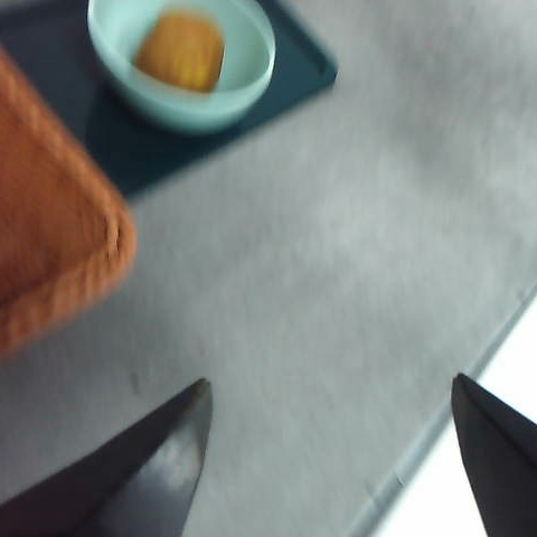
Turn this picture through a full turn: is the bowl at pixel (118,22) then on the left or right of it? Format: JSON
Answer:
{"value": "left"}
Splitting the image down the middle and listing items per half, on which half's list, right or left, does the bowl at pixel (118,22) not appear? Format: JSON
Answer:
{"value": "right"}
